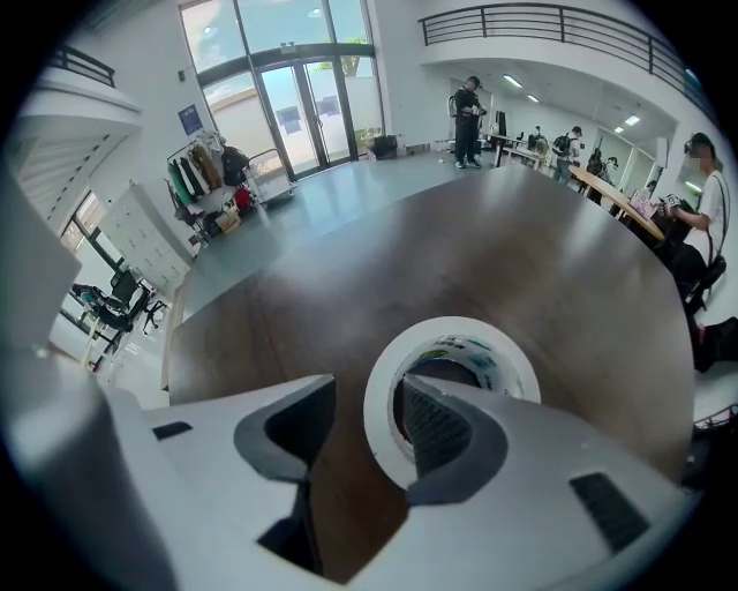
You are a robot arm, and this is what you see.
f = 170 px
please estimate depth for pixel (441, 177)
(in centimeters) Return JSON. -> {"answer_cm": 268}
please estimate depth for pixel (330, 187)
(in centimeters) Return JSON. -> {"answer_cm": 278}
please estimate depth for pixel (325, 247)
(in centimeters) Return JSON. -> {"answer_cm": 26}
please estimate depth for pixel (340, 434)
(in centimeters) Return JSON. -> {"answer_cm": 12}
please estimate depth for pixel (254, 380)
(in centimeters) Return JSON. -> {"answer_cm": 16}
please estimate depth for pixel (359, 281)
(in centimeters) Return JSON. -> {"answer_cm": 22}
